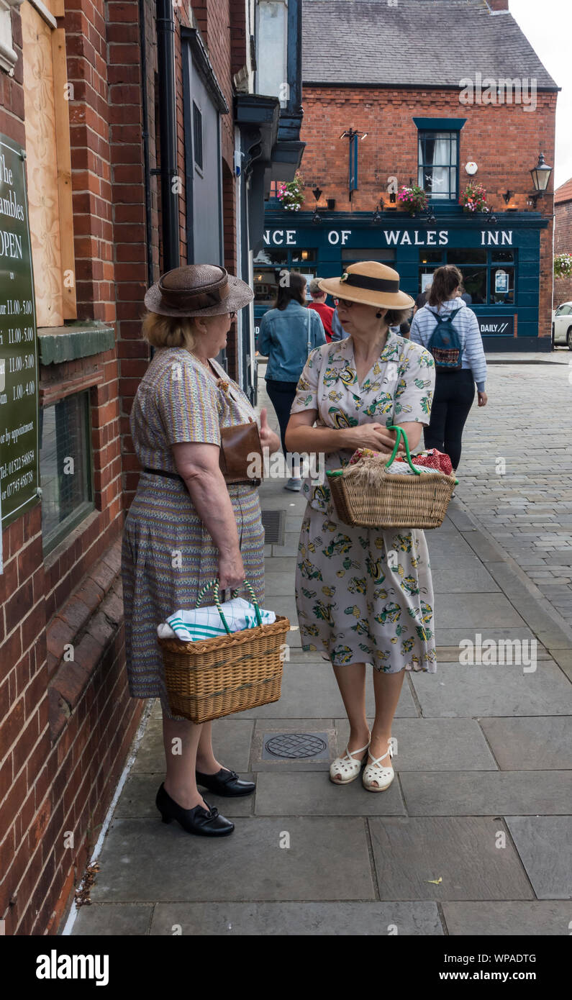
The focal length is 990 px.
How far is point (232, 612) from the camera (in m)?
3.064
